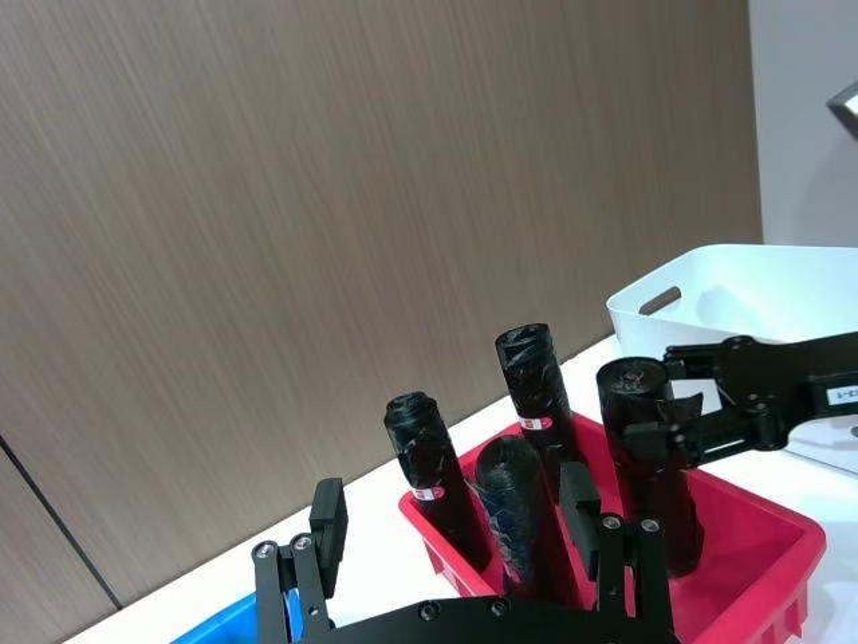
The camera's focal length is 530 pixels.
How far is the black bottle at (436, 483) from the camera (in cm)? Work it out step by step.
Actual size ≈ 4.0 cm
Edge pixels: (413, 493), (462, 474)
Size in pixels = √((462 - 413)² + (493 - 474)²) = 53 px
Depth = focal length × actual size / size in pixels = 530 × 4.0 / 53 = 40.0 cm
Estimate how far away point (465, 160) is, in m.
0.600
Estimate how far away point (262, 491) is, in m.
0.571
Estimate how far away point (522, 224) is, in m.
0.649
